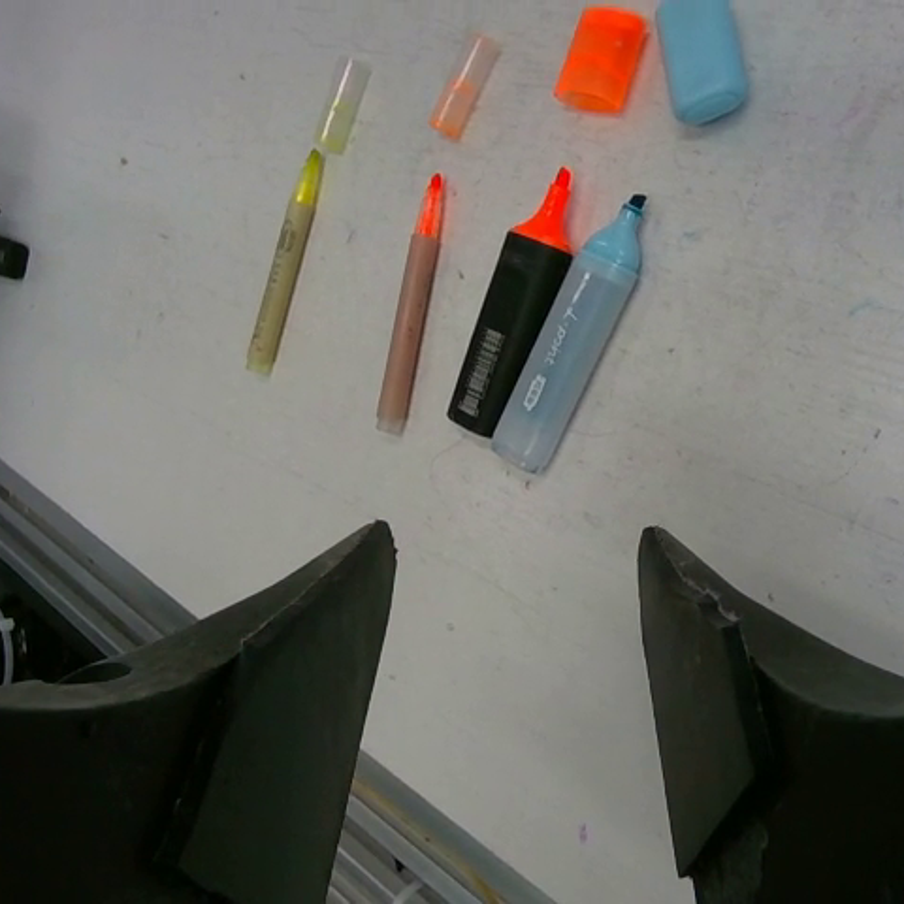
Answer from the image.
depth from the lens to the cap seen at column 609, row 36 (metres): 0.253
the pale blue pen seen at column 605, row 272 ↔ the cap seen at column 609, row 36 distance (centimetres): 8.4
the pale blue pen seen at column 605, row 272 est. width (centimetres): 2.2
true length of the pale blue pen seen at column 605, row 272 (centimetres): 10.3
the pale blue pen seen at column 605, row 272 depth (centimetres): 24.8
